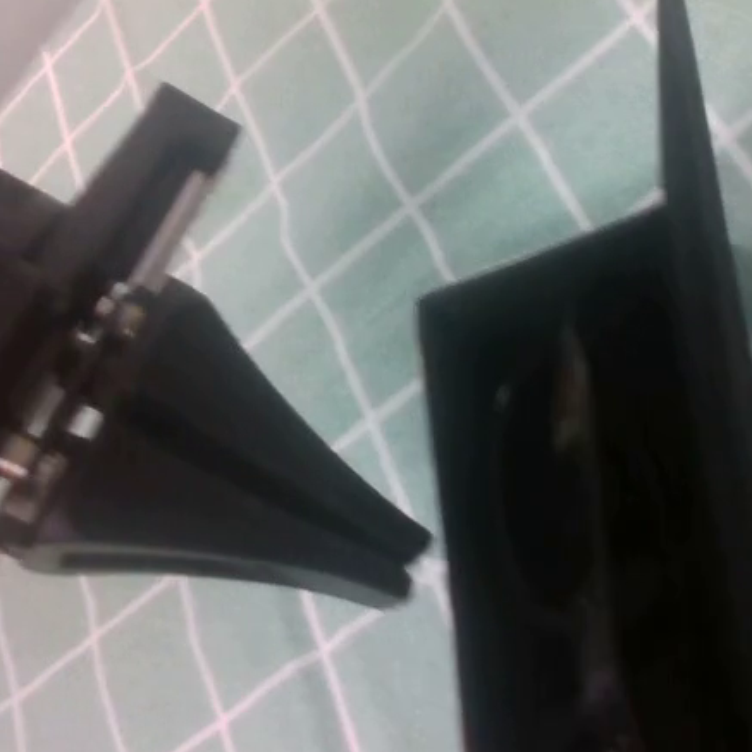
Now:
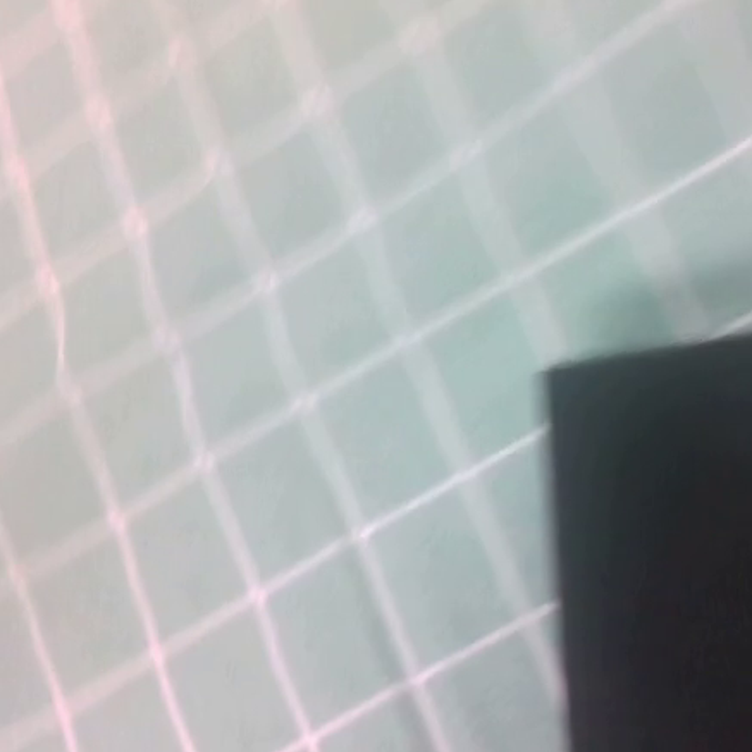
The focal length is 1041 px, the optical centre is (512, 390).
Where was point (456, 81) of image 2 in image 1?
[351, 33]
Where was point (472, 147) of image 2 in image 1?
[365, 93]
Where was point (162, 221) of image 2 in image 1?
hidden
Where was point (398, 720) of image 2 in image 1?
[301, 706]
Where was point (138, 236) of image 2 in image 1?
hidden
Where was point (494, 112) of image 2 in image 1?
[384, 55]
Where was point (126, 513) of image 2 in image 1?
hidden
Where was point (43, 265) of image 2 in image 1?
hidden
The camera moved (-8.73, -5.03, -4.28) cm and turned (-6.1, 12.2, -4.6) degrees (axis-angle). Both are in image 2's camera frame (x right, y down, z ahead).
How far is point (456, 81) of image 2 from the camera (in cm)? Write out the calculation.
Match in image 1: (351, 33)
Lens distortion: small
Corrected for the turn = (351, 33) rotated by (6.1, -12.2, 4.6) degrees = (137, -144)
Parallax in x = 137 − 456 = -319 px
Pixels from centre = 137 − 512 = -375 px
Depth = (focal length × move right − pixels from centre × move ahead) / parallax = (1041 × (-8.73) − (-375) × (-4.28)) / (-319) = (-9087.93 − 1605) / (-319) = -10692.93 / (-319) = 33.5 cm
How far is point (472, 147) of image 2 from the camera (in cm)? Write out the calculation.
Match in image 1: (365, 93)
Lens distortion: small
Corrected for the turn = (365, 93) rotated by (6.1, -12.2, 4.6) degrees = (150, -73)
Parallax in x = 150 − 472 = -322 px
Pixels from centre = 150 − 512 = -362 px
Depth = (focal length × move right − pixels from centre × move ahead) / parallax = (1041 × (-8.73) − (-362) × (-4.28)) / (-322) = (-9087.93 − 1549.36) / (-322) = -10637.29 / (-322) = 33.0 cm
